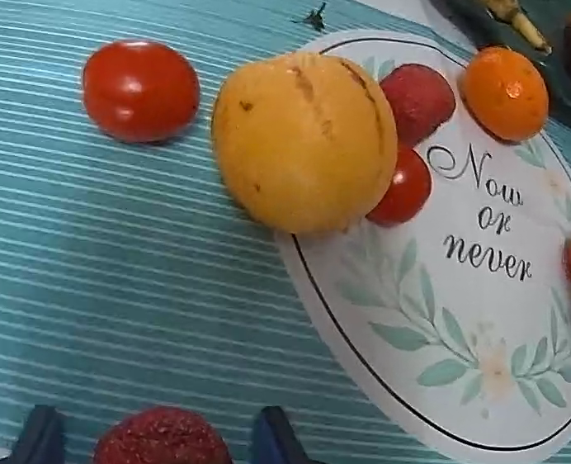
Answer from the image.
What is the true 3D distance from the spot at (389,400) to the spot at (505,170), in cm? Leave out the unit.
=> 13.6
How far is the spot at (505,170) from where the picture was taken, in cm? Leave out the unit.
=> 23.1
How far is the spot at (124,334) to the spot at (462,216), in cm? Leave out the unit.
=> 14.2
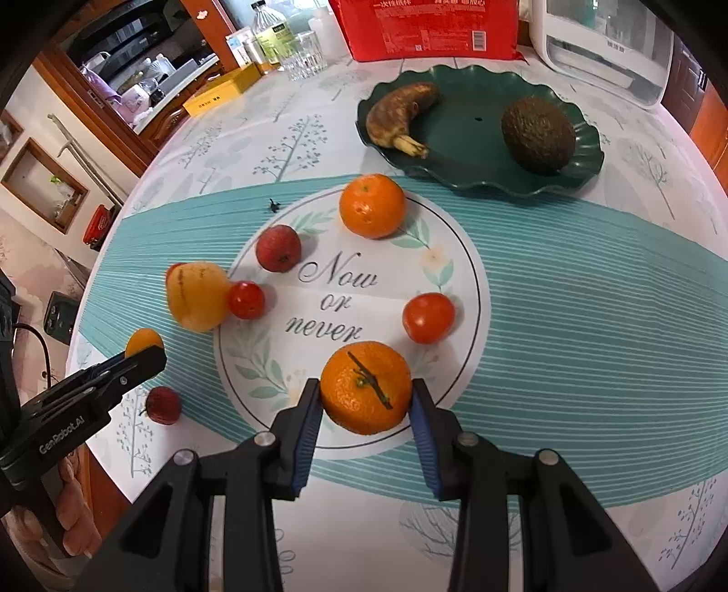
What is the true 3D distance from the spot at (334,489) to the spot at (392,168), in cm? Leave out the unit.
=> 24.4
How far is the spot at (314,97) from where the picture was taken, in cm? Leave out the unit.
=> 30.5
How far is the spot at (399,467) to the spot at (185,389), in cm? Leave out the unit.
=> 17.8
